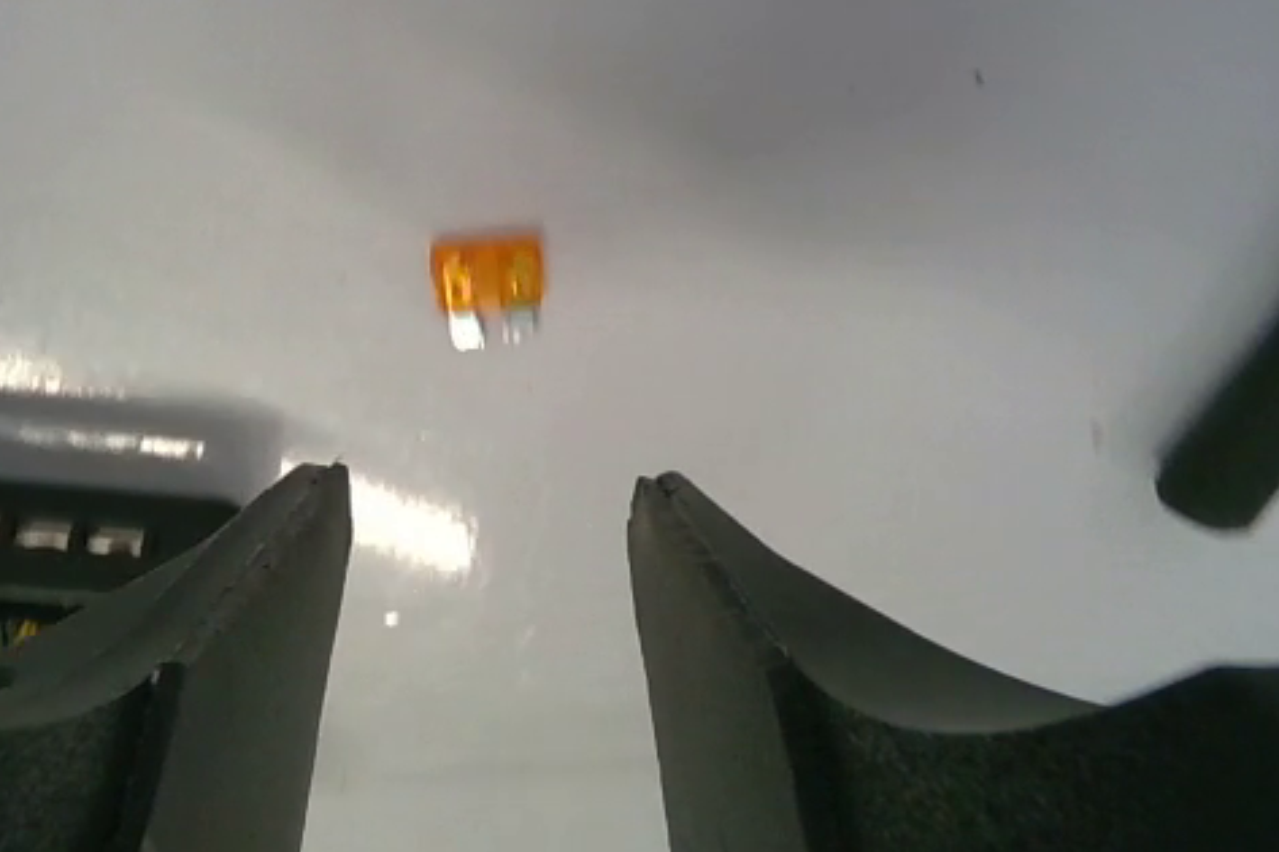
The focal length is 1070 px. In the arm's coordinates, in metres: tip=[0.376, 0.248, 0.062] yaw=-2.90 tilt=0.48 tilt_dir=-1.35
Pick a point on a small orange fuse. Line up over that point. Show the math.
Small orange fuse: at (490, 279)
Spot straight below the gripper: (474, 362)
Offset right in the picture ≈ 0.003 m
Offset up in the picture ≈ 0.017 m
Picture right, in the arm's axes = (cos(yaw), sin(yaw)) = (cos(-2.90), sin(-2.90)) = (-0.971, -0.239)
Picture up, in the arm's axes = (-sin(yaw), cos(yaw)) = (0.239, -0.971)
Move = offset right × picture right + offset up × picture up = 0.003 × (-0.971, -0.239) + 0.017 × (0.239, -0.971) = (0.001, -0.017) m
New position = tip + move = (0.376, 0.248) + (0.001, -0.017) = (0.377, 0.231) m
Distance to move = √(0.001² + (-0.017)²) = 0.017 m
Already lined up (within 0.02 m)? 0.017 < 0.02, so yes
